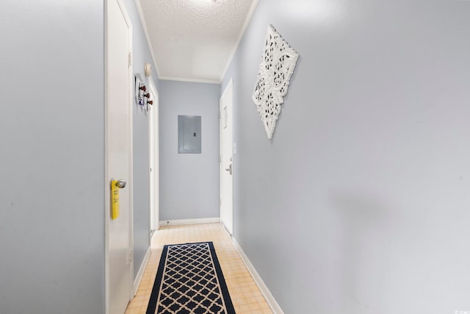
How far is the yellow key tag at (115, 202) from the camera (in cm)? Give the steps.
Endpoints: (114, 180), (114, 219)
True span ≈ 22.2 cm
Apparent span = 219 - 180 = 39 px
Focal length ≈ 210 px
Distance = focal length * true span / apparent span = 210 * 22.2 / 39 = 119.5 cm
